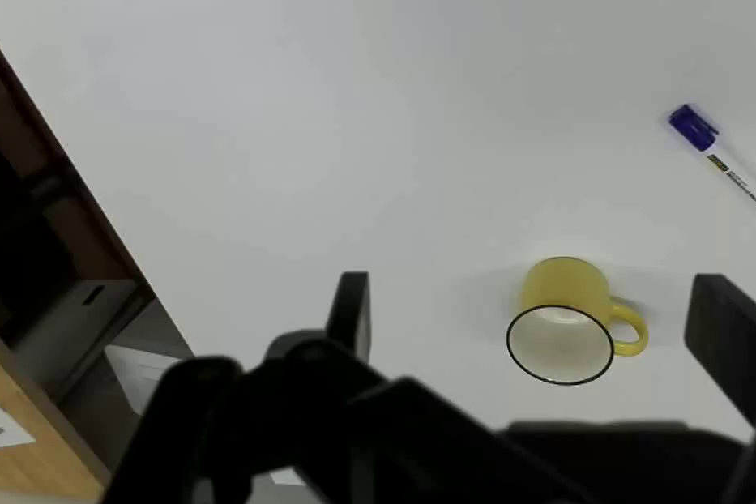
Q: Which way should the camera pan to bring the cup to the centre of the view, right or left?
A: Right
Q: Would the horizontal pixel coordinate of the centre be smaller than that of the cup?
A: Yes
